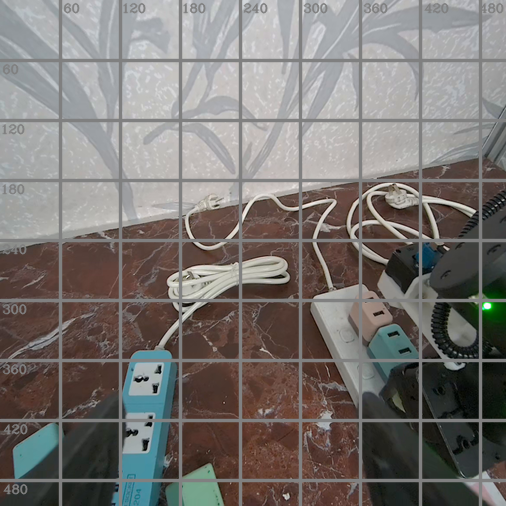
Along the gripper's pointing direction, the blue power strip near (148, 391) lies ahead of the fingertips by one hundred fifty-nine millimetres.
